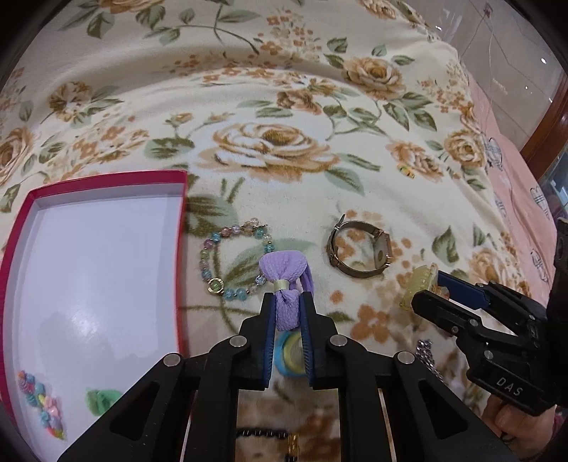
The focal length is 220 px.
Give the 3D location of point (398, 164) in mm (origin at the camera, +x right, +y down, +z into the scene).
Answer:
(174, -124, 298)

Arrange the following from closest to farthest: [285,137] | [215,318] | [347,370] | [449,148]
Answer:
[347,370] → [215,318] → [285,137] → [449,148]

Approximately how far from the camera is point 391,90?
1.358 ft

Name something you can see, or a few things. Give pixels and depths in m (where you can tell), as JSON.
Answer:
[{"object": "red-rimmed white box", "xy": [106, 179], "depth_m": 0.145}, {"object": "purple bow hair tie", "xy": [282, 265]}, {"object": "pastel bead bracelet", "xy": [231, 263]}, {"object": "black bead bracelet", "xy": [262, 433]}, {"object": "gold watch", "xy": [359, 248], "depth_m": 0.198}]

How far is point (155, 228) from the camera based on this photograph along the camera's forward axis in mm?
161

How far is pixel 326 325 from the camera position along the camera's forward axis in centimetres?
8.9

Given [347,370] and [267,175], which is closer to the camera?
[347,370]

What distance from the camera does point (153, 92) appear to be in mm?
249

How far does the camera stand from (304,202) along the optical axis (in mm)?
208

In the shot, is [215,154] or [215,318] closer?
[215,318]

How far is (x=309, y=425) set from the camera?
107 millimetres

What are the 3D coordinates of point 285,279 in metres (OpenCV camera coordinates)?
(-0.001, 0.021, 0.126)

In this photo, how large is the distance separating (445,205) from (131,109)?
521 mm

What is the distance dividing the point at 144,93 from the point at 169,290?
1.137 ft

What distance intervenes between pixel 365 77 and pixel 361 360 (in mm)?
567

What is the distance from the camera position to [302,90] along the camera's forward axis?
344mm

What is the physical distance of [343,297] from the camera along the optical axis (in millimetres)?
169

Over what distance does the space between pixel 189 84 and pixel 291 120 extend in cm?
20.0
